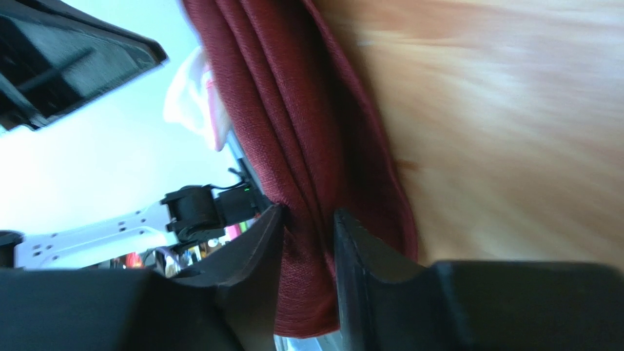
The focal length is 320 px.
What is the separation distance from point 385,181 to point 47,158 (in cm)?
82.2

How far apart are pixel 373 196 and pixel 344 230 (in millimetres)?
62

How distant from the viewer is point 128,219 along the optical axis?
18.58 inches

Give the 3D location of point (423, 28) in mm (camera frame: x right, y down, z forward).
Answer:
(41, -52, 112)

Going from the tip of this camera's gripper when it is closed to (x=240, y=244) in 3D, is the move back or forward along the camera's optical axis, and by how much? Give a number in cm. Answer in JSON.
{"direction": "back", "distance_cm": 5.6}

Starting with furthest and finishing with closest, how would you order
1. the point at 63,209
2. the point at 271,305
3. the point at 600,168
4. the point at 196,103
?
1. the point at 63,209
2. the point at 196,103
3. the point at 271,305
4. the point at 600,168

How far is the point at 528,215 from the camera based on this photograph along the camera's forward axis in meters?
0.096

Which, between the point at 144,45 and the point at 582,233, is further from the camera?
the point at 144,45

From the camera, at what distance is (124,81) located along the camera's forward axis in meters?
0.191

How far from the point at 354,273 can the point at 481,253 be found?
7.3cm

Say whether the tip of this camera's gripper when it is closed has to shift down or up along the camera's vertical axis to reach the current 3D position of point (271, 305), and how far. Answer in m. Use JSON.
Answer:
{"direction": "down", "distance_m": 0.025}

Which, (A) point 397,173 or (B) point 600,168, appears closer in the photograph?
(B) point 600,168

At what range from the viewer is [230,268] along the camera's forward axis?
7.5 cm

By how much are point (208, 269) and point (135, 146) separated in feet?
2.513

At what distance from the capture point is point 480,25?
9.2cm

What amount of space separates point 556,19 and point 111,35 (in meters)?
0.205

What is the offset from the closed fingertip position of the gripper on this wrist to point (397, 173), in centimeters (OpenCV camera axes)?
(4.4, -1.7, 0.4)

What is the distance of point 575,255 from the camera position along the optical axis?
8.6cm

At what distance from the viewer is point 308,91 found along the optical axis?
14.5 centimetres

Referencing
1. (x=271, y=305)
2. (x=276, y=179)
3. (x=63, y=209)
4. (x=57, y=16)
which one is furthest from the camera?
(x=63, y=209)

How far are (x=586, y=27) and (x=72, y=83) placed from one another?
0.242 meters

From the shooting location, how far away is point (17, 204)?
733mm

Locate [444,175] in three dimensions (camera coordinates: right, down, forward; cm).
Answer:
(5.4, 0.1, 12.4)

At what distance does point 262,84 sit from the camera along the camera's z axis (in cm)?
14.2

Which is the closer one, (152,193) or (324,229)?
(324,229)

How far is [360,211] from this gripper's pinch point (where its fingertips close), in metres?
0.030

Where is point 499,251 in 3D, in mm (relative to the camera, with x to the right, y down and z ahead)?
(68, 27, 110)
